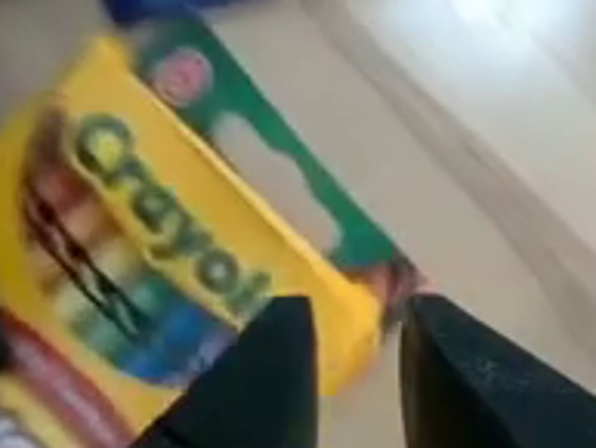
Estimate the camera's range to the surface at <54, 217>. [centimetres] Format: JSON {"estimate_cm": 16.4}
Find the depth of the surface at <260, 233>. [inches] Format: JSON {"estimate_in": 6.7}
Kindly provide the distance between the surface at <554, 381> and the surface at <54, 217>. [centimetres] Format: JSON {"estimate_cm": 10.1}
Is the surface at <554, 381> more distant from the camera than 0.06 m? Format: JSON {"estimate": true}
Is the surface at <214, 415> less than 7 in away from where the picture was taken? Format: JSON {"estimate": true}
